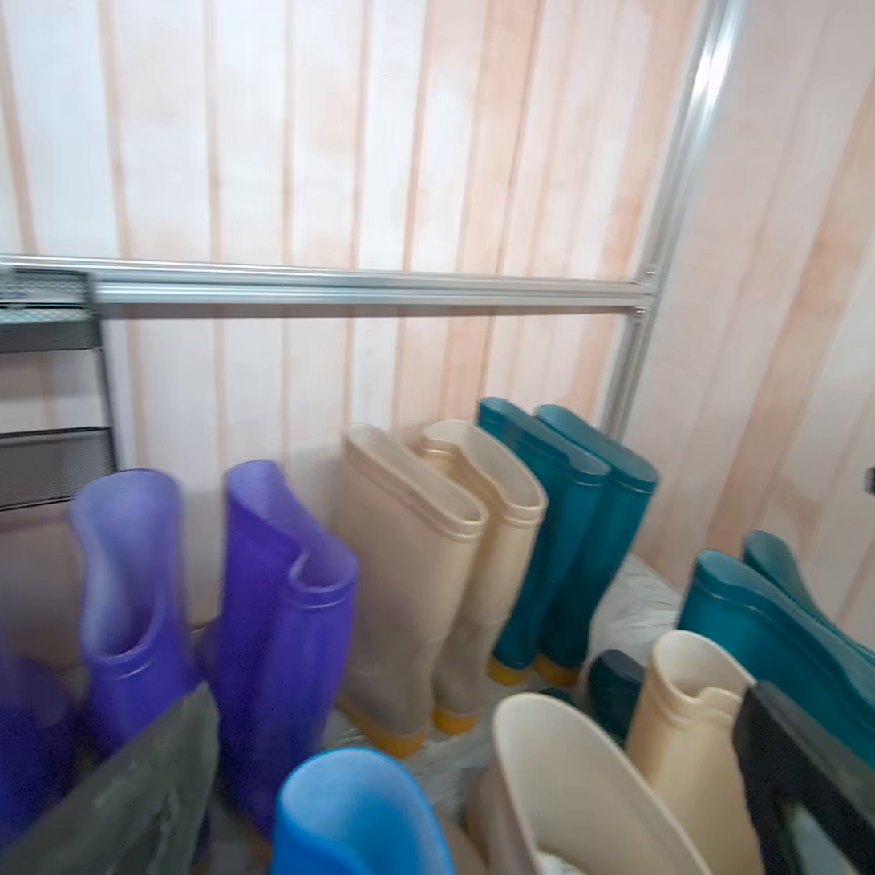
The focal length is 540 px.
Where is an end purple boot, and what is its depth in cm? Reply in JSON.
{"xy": [277, 639], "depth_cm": 33.7}
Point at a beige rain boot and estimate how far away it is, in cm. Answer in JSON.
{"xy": [459, 451], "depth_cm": 49.4}
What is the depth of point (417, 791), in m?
0.218
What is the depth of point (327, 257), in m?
0.570
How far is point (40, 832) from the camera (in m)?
0.064
